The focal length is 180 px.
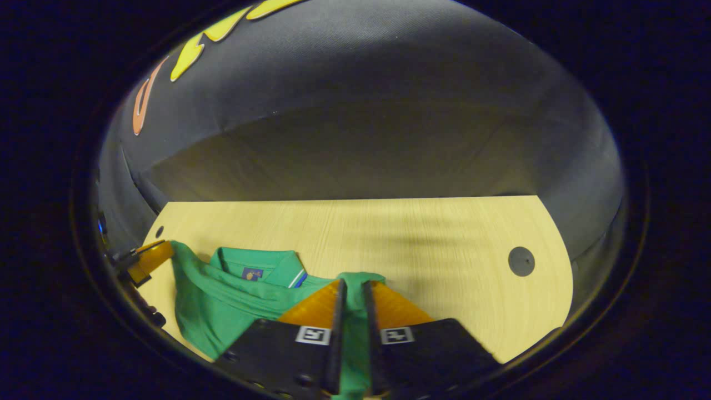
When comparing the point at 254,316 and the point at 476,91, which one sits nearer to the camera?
the point at 476,91

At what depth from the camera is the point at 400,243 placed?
23.2 centimetres

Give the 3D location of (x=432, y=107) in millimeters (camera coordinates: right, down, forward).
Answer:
(76, -111, 143)

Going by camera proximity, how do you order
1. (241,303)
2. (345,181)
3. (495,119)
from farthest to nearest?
(345,181) → (241,303) → (495,119)

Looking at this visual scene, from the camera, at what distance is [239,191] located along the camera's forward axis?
0.305 m

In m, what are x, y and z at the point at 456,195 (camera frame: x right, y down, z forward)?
(0.175, -0.018, 0.279)

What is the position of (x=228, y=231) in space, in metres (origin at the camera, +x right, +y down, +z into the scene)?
(-0.249, 0.059, 0.275)

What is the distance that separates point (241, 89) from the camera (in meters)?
0.124

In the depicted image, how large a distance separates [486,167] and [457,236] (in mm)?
124

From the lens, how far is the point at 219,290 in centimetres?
16.4

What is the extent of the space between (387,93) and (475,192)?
243mm

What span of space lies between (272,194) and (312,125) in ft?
0.625

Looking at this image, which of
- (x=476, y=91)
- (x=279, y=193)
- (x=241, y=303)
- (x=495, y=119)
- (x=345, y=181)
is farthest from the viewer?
(x=279, y=193)

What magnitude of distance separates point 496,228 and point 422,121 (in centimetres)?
22.1

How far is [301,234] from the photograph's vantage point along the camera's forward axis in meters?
0.261

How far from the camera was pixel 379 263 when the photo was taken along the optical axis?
0.212 metres

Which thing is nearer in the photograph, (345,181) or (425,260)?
(425,260)

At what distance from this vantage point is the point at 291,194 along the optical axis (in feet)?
1.001

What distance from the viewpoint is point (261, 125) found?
0.171 meters

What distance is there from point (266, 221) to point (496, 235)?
0.388 meters

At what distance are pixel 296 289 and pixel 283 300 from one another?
0.078 ft

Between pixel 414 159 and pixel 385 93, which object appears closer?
pixel 385 93

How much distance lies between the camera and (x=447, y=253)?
209mm
